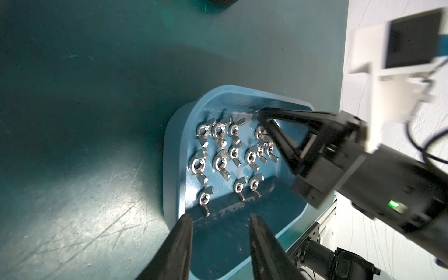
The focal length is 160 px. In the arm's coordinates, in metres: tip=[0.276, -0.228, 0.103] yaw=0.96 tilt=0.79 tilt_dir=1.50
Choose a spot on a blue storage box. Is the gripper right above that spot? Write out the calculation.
Blue storage box: pixel (221, 250)
Spot straight below the gripper: (168, 183)
Offset right in the picture ≈ 0.044 m
Offset up in the picture ≈ -0.071 m
Picture right, in the arm's axes = (cos(yaw), sin(yaw)) = (cos(0.96), sin(0.96)) = (0.574, 0.819)
Picture up, in the arm's axes = (-sin(yaw), cos(yaw)) = (-0.819, 0.574)
Move = offset right · picture right + offset up · picture up = 0.044 · (0.574, 0.819) + (-0.071) · (-0.819, 0.574) = (0.083, -0.005) m
New position = tip + move = (0.276, -0.228) + (0.083, -0.005) = (0.359, -0.233) m
Distance to move = √(0.083² + (-0.005)²) = 0.083 m
Lined up (within 0.02 m)? 0.083 ≥ 0.02, so no
